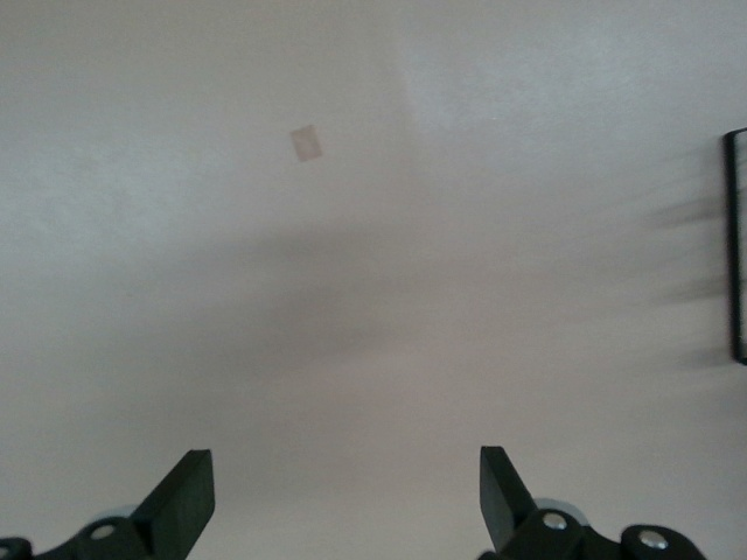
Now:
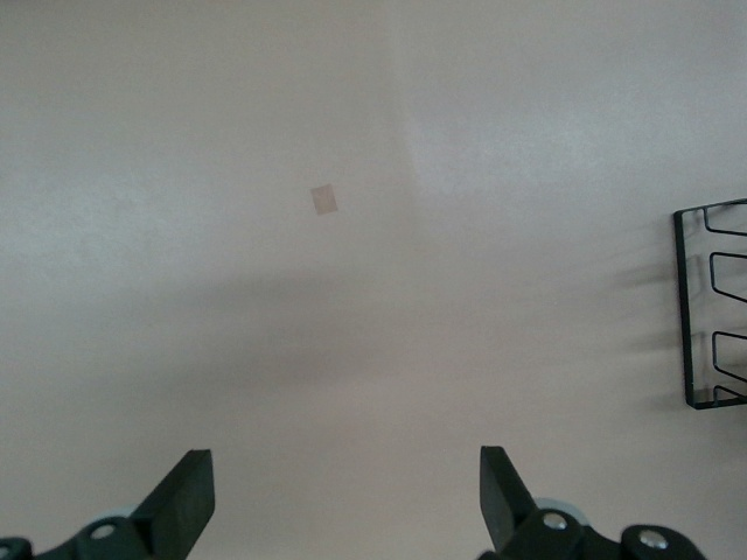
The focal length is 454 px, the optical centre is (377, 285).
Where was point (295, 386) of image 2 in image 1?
[290, 355]
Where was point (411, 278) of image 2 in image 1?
[411, 229]
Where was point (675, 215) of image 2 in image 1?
[726, 137]
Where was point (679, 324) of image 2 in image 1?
[727, 269]
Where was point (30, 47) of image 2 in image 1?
out of view
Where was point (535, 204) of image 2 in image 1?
[553, 134]
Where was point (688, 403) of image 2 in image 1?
[734, 358]
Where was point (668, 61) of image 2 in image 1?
out of view
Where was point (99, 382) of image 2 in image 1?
[84, 357]
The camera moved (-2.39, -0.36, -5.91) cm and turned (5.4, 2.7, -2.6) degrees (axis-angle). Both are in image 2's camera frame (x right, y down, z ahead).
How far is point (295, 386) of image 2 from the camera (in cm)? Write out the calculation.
Match in image 1: (290, 355)
Lens distortion: small
Without the rotation = (290, 355) rotated by (-5.4, -2.7, 2.6) degrees = (262, 396)
Shift in x = 262 - 295 = -33 px
Pixels from centre = 262 - 377 = -115 px
Depth = (focal length * move right - pixels from centre * move ahead) / shift = (454 * (-2.39) - (-115) * (-5.91)) / (-33) = (-1085.06 - 679.65) / (-33) = -1764.71 / (-33) = 53.5 cm
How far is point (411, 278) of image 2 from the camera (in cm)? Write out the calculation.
Match in image 1: (411, 229)
Lens distortion: small
Without the rotation = (411, 229) rotated by (-5.4, -2.7, 2.6) degrees = (391, 273)
Shift in x = 391 - 411 = -20 px
Pixels from centre = 391 - 377 = 14 px
Depth = (focal length * move right - pixels from centre * move ahead) / shift = (454 * (-2.39) - 14 * (-5.91)) / (-20) = (-1085.06 - (-82.74)) / (-20) = -1002.32 / (-20) = 50.1 cm
